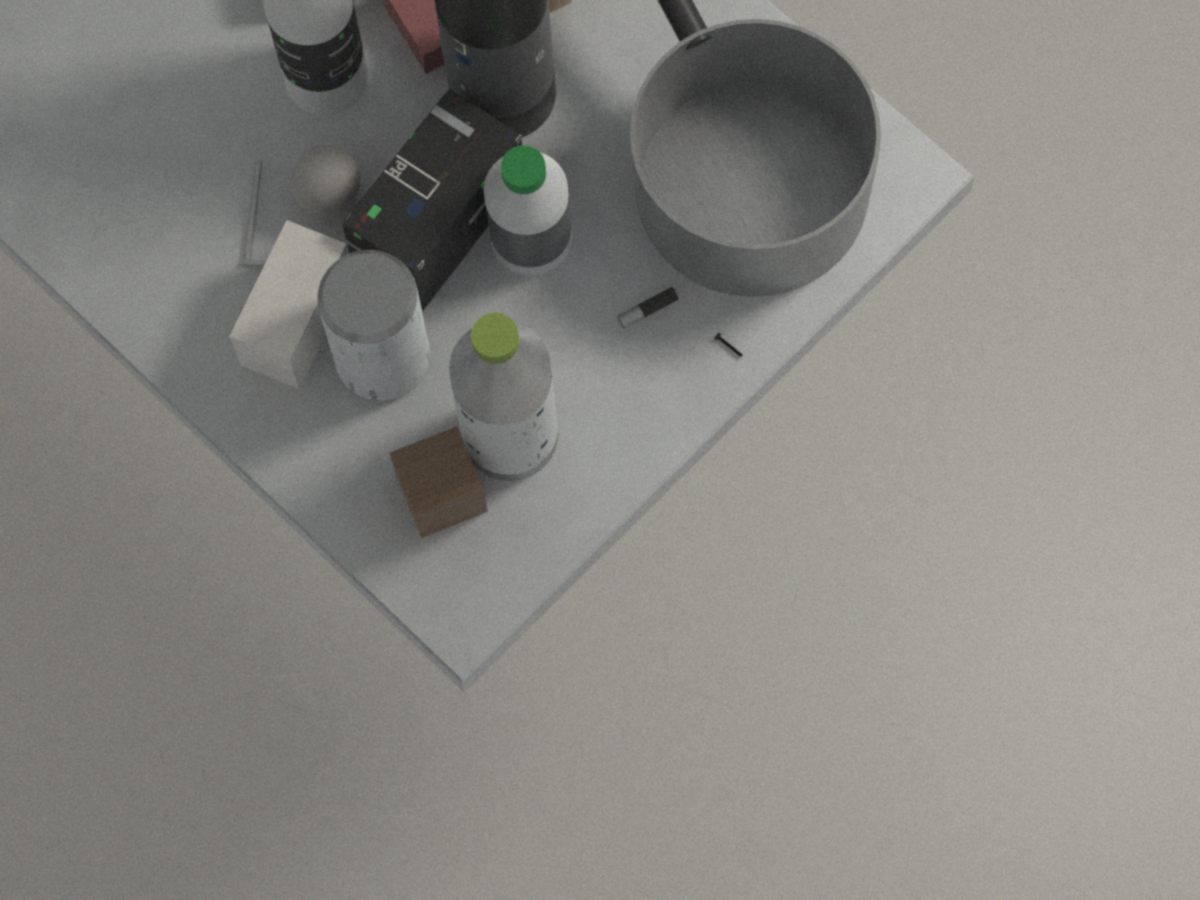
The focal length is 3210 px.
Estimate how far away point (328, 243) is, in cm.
219.5
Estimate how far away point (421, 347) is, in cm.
217.6
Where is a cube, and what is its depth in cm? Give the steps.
Pixel: (439, 481)
Edges: (422, 440), (455, 523)
Apparent size = sqrt((455 - 422)**2 + (523 - 440)**2) = 89 px
Physical size ~ 6.2 cm
Distance from the camera = focal length * physical size / apparent size = 3210 * 6.2 / 89 = 223.6 cm
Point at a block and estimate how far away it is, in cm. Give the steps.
Pixel: (286, 306)
Edges: (259, 372), (325, 235)
Apparent size = sqrt((325 - 259)**2 + (372 - 235)**2) = 152 px
Physical size ~ 10.5 cm
Distance from the camera = focal length * physical size / apparent size = 3210 * 10.5 / 152 = 221.7 cm
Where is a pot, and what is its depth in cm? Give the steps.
Pixel: (752, 153)
Edges: (720, 291), (781, 22)
Apparent size = sqrt((781 - 720)**2 + (291 - 22)**2) = 276 px
Physical size ~ 18.9 cm
Distance from the camera = focal length * physical size / apparent size = 3210 * 18.9 / 276 = 219.8 cm
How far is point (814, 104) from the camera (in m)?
2.278
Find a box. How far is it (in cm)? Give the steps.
Pixel: (433, 193)
Edges: (392, 255), (497, 120)
Apparent size = sqrt((497 - 392)**2 + (255 - 120)**2) = 171 px
Physical size ~ 12.1 cm
Distance from the camera = focal length * physical size / apparent size = 3210 * 12.1 / 171 = 227.1 cm
